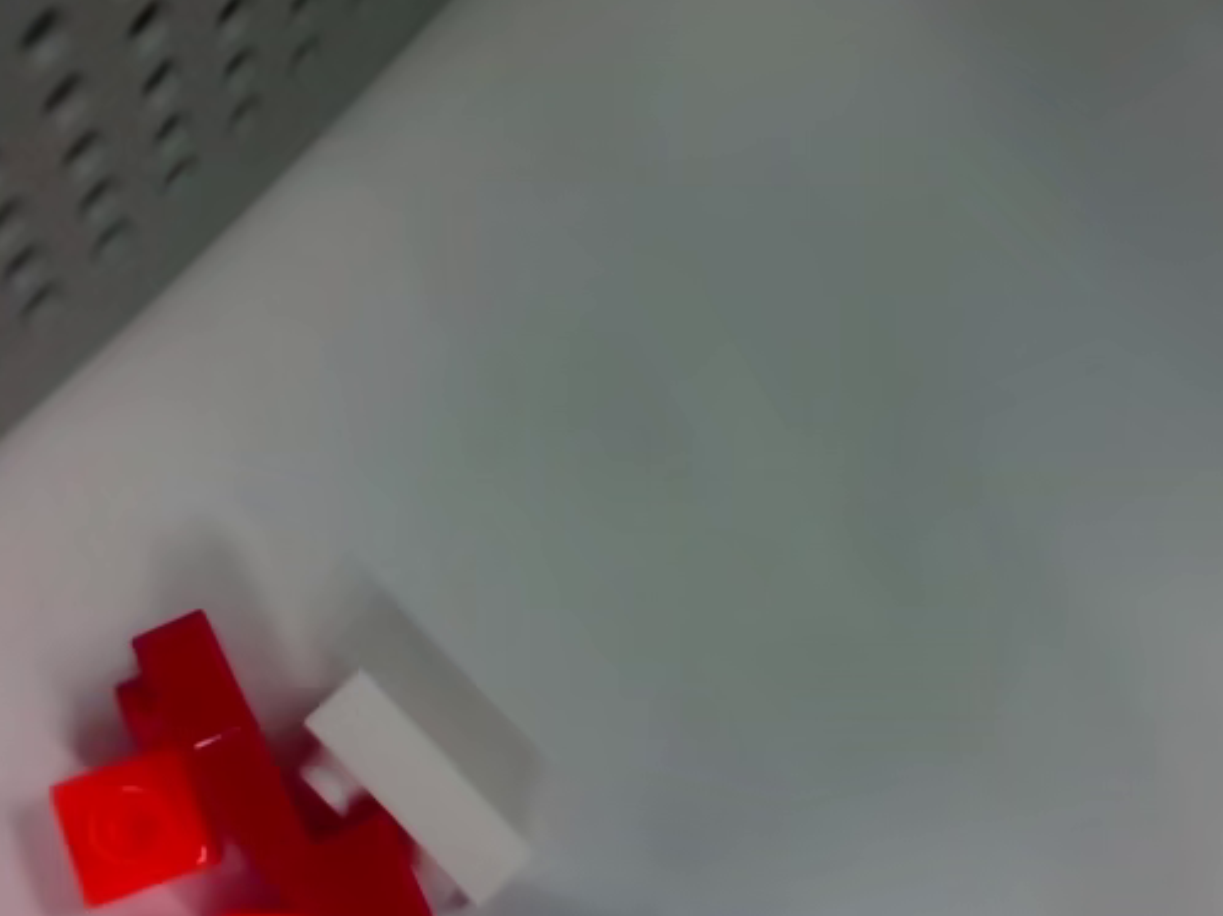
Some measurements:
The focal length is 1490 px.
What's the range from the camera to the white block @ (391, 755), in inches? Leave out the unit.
7.2
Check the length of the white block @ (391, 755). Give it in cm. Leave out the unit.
3.1
